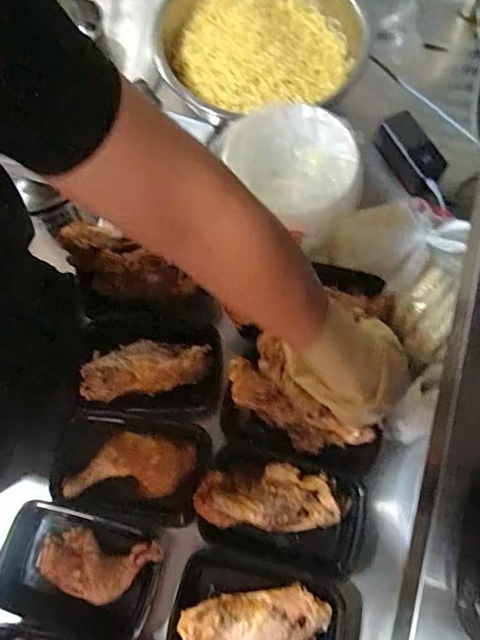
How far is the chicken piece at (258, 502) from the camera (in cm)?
62.2
